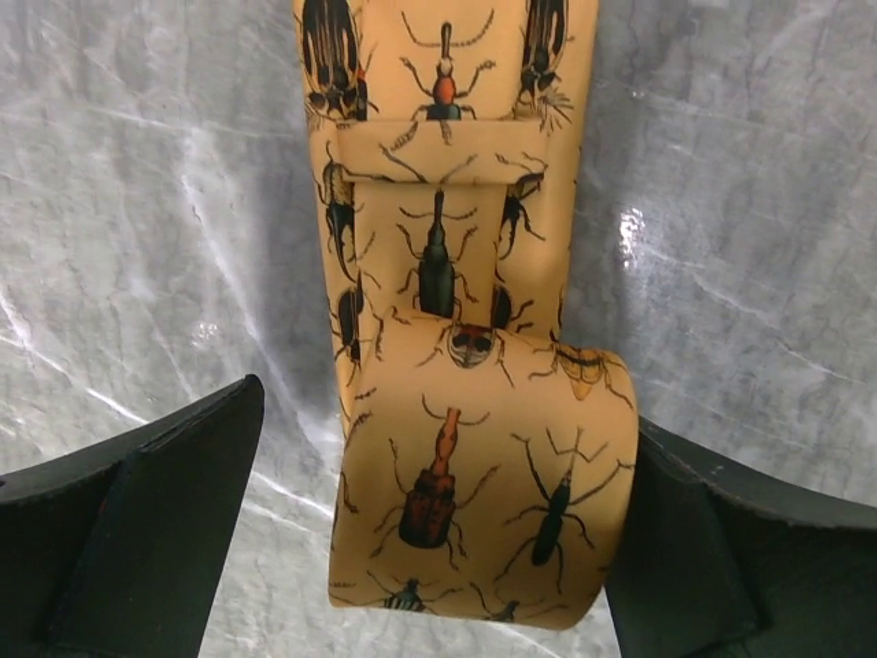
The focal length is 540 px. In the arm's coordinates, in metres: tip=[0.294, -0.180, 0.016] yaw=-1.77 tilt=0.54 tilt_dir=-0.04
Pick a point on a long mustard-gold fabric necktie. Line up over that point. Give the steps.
Long mustard-gold fabric necktie: pixel (485, 480)
Going straight down, the gripper lands at: (415, 396)
Error right in the image ≈ 0.020 m
Error up in the image ≈ 0.010 m, after correcting for the viewing angle (in raw pixels, the point is below the landing spot)
Image right, in the arm's axes = (cos(yaw), sin(yaw)) = (cos(-1.77), sin(-1.77)) = (-0.198, -0.980)
Image up, in the arm's axes = (-sin(yaw), cos(yaw)) = (0.980, -0.198)
Move = error right × image right + error up × image up = 0.020 × (-0.198, -0.980) + 0.010 × (0.980, -0.198) = (0.006, -0.022) m
New position = tip + move = (0.294, -0.180) + (0.006, -0.022) = (0.300, -0.202) m
Distance to move = √(0.006² + (-0.022)²) = 0.023 m
Lined up to begin with (within 0.02 m)? 0.023 ≥ 0.02, so no
